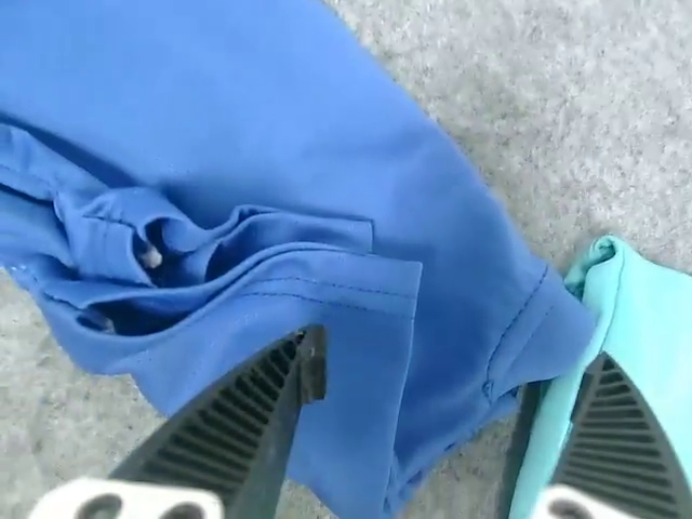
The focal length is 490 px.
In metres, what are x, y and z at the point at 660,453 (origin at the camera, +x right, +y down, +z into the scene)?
(0.052, 0.033, 0.083)

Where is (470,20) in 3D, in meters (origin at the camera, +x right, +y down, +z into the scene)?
(0.045, -0.095, 0.194)

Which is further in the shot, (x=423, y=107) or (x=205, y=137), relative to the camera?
(x=423, y=107)

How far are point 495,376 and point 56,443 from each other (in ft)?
0.48

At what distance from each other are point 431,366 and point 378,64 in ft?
0.37

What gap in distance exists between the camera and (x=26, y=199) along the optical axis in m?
0.14

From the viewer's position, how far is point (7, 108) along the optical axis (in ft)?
0.49

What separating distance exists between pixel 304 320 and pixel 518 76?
0.14 m

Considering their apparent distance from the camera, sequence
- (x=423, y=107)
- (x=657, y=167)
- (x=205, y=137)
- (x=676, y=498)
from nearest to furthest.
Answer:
1. (x=676, y=498)
2. (x=205, y=137)
3. (x=423, y=107)
4. (x=657, y=167)

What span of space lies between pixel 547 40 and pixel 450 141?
6.8cm

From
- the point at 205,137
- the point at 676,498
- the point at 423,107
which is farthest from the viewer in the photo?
the point at 423,107

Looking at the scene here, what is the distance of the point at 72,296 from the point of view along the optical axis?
5.07 inches

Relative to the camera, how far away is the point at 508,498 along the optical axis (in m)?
0.20

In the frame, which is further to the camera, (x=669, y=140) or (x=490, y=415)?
(x=669, y=140)

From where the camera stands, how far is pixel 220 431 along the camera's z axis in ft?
0.29

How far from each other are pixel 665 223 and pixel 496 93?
0.10m

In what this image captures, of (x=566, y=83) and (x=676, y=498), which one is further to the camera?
(x=566, y=83)

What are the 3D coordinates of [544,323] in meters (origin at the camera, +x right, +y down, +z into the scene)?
(0.064, 0.022, 0.168)

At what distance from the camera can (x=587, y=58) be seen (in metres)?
0.21

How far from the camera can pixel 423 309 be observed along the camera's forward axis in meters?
0.17

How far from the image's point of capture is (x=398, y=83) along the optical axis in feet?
0.61

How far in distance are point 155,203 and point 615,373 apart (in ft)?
0.41

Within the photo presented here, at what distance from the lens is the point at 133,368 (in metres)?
0.14
